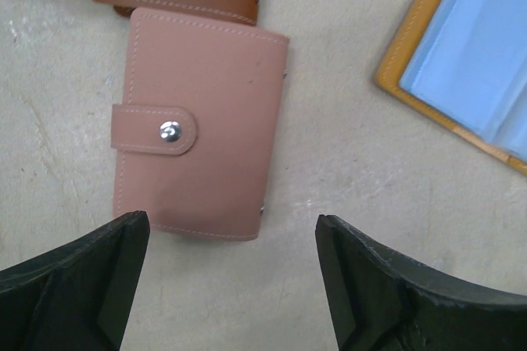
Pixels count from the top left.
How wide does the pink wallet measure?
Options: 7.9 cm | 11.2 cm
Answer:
7.9 cm
